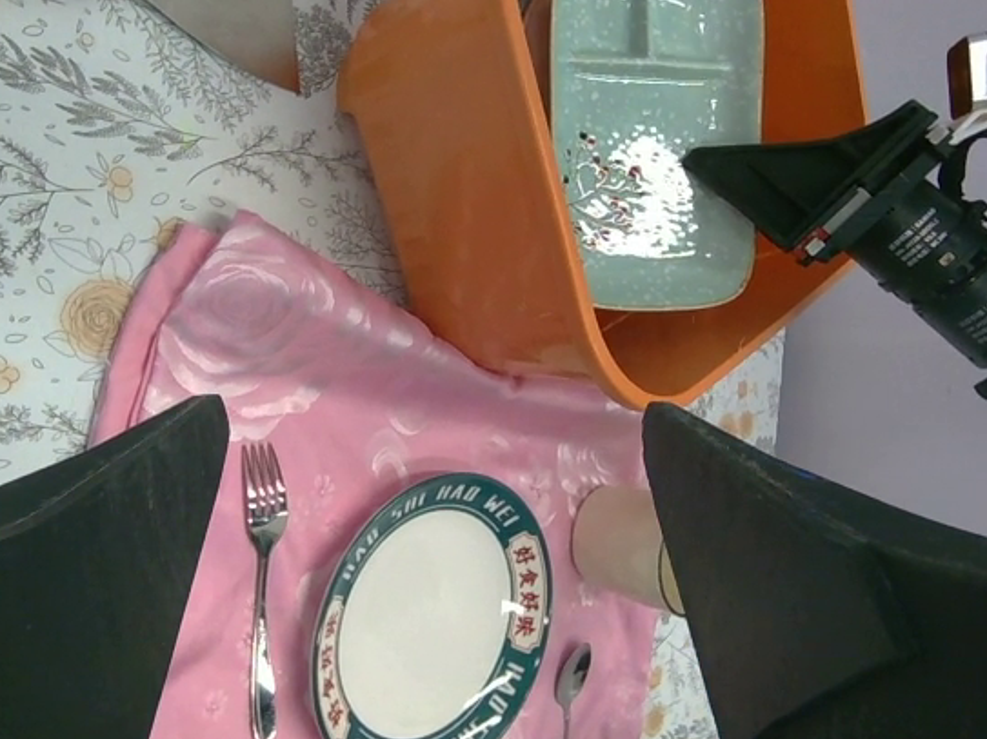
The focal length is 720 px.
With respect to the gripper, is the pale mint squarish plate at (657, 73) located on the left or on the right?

Right.

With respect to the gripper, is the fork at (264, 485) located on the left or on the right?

Left.

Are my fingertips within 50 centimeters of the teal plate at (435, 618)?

Yep.

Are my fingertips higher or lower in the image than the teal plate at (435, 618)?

Higher.

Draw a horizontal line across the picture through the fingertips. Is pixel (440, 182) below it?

Nope.

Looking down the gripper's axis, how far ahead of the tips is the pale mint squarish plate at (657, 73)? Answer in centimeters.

About 30.8 centimeters.

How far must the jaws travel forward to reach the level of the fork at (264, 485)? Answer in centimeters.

About 10.3 centimeters.

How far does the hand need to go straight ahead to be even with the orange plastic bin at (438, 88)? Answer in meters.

About 0.232 meters.

